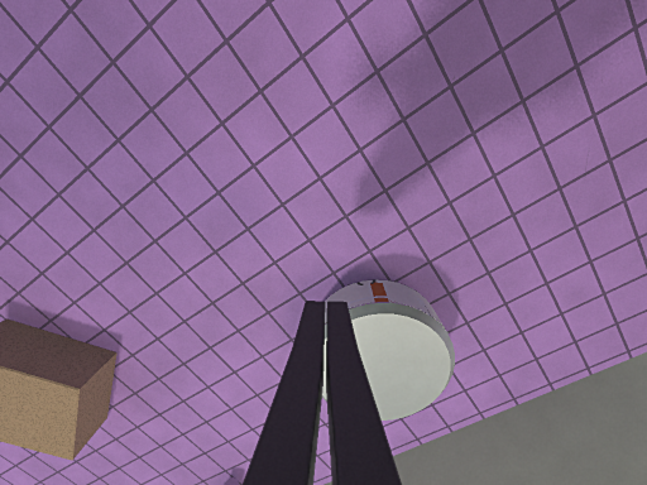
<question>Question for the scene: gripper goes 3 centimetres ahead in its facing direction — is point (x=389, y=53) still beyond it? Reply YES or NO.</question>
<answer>YES.</answer>
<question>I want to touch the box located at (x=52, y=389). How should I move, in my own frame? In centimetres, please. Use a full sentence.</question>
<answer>Relative to the jaws and in their own frame, the box located at (x=52, y=389) is 17.0 centimetres to the left, 8.0 centimetres down and 3.2 centimetres forward.</answer>
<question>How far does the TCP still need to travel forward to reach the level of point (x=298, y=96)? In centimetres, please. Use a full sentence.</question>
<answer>Projected onto the approach axis, the distance from the fingertips to point (x=298, y=96) comes to 6.9 centimetres.</answer>
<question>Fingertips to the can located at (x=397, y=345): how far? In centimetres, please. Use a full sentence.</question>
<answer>The straight-line distance between the gripper tips and the can located at (x=397, y=345) is 6.2 centimetres.</answer>
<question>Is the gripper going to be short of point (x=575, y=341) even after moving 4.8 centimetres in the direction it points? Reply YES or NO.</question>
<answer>YES.</answer>
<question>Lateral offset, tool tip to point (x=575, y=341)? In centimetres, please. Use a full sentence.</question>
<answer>The off-center distance of point (x=575, y=341) from the gripper centerline is 16.8 centimetres to the right.</answer>
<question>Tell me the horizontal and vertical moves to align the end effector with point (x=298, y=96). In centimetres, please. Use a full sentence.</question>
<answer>The end effector points straight at point (x=298, y=96) after shifting 1.5 centimetres to the left and 8.6 centimetres up.</answer>
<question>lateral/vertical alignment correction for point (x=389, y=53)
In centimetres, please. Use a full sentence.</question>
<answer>The horizontal and vertical correction to target point (x=389, y=53) is 3.0 centimetres to the right and 10.4 centimetres up.</answer>
